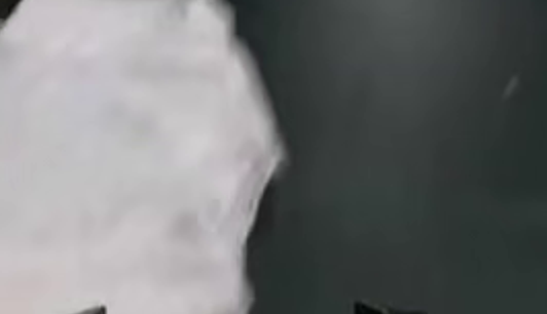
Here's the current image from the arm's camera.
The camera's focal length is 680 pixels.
> Does the spot at (x=473, y=263) lie farther from the camera than the spot at (x=19, y=113)?
1: No 2: Yes
1
> How far is the spot at (x=19, y=113) away from the spot at (x=198, y=99)?
1: 22 cm 2: 38 cm 3: 13 cm
3
> I'd like to know the distance between the spot at (x=447, y=72) and the spot at (x=301, y=150).
1: 11 cm 2: 16 cm
2
> Please give distance of the spot at (x=449, y=198) from the spot at (x=473, y=263).
1: 2 cm 2: 6 cm 3: 3 cm 4: 4 cm
2
> How much depth separates the spot at (x=301, y=150) from the spot at (x=447, y=72)?
1: 9 cm 2: 14 cm
1
